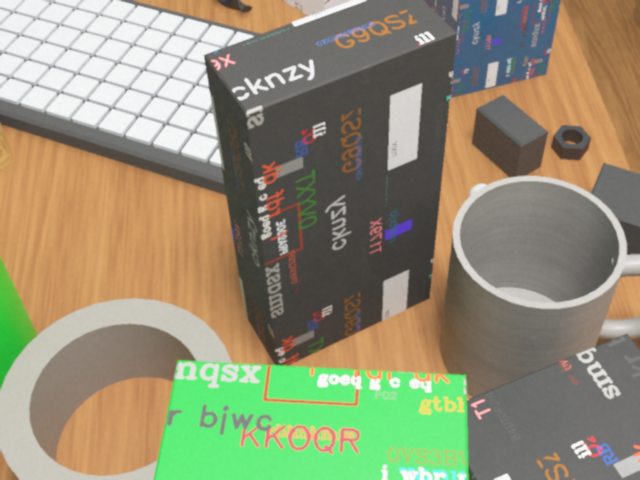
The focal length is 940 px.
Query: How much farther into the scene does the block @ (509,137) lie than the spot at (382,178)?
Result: 12.8cm.
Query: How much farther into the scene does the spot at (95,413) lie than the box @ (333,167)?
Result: 7.9cm.
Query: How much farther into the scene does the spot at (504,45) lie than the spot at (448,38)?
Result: 21.4cm.
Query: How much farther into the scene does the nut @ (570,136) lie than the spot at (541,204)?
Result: 12.2cm.
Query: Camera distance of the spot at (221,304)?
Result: 50.3cm.
